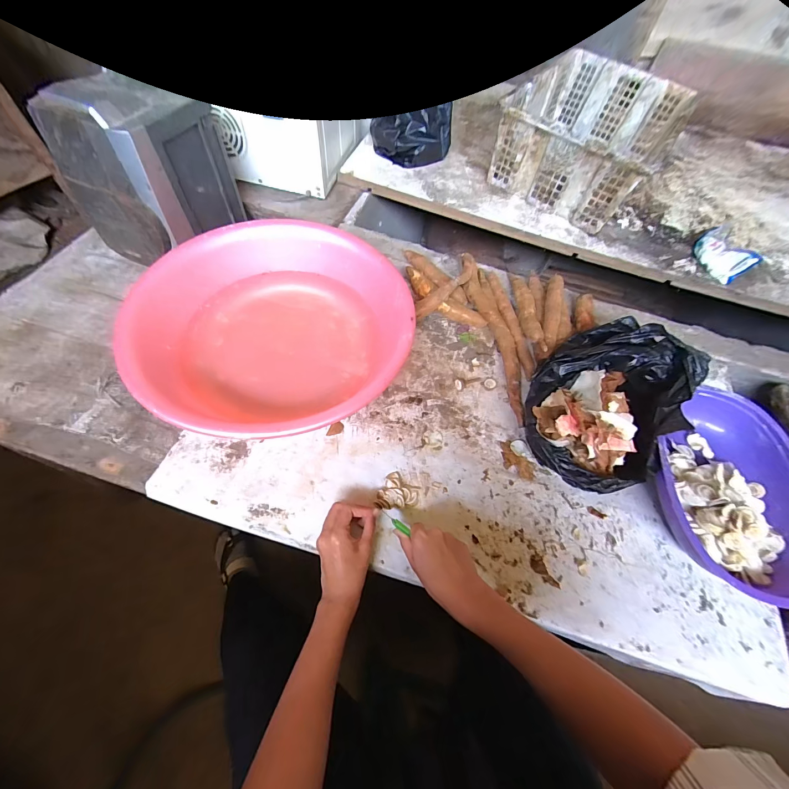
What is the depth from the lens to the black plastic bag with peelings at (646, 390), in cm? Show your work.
Opposite edges: (664, 326), (564, 481)
Actual size parallel to the image plane ≈ 29.1 cm
Size in the image = √((664 − 564)² + (481 − 326)²) = 184 px
Focal length ≈ 340 px
Depth = focal length × actual size / size in the image = 340 × 29.1 / 184 = 53.8 cm
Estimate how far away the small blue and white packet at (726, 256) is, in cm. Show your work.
Opposite edges: (704, 233), (744, 273)
Actual size parallel to the image plane ≈ 12.4 cm
Size in the image = √((744 − 704)² + (273 − 233)²) = 57 px
Depth = focal length × actual size / size in the image = 340 × 12.4 / 57 = 74.0 cm
